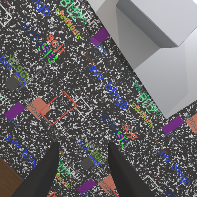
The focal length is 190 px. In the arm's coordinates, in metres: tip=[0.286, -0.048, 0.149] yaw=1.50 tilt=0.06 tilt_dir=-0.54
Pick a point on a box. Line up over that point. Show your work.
Box: at (163, 19)
Going straight down, the gripper lands at: (86, 104)
Offset right in the image ~ 0.086 m
Offset up in the image ~ 0.112 m
Image right, in the arm's axes = (cos(yaw), sin(yaw)) = (cos(1.50), sin(1.50)) = (0.071, 0.997)
Image up, in the arm's axes = (-sin(yaw), cos(yaw)) = (-0.997, 0.071)
Move = offset right * image right + offset up * image up = 0.086 * (0.071, 0.997) + 0.112 * (-0.997, 0.071) = (-0.106, 0.094) m
Target = tip + move = (0.286, -0.048) + (-0.106, 0.094) = (0.180, 0.046) m
Distance to move = sqrt((-0.106)**2 + 0.094**2) = 0.142 m
Lined up before the move (within 0.02 m)? 0.142 >= 0.02, so no
